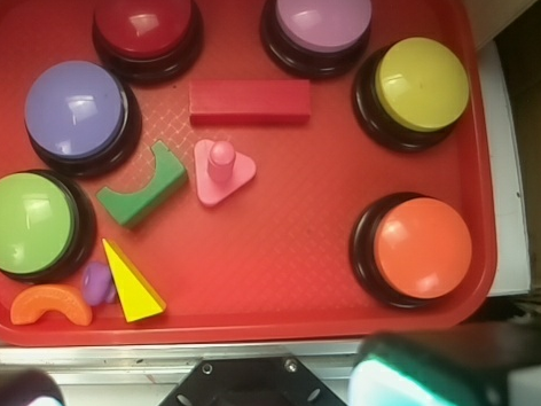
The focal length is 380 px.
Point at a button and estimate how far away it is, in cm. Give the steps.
Location: (421, 75)
Opposite edges: (385, 55), (459, 115)
Size in the image = sqrt((459 - 385)^2 + (115 - 55)^2) = 95 px
Physical size ≈ 7.2 cm
Depth = focal length * physical size / size in the image = 380 * 7.2 / 95 = 28.8 cm
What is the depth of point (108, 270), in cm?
27.7
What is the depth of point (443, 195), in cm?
29.8
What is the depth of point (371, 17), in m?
0.302
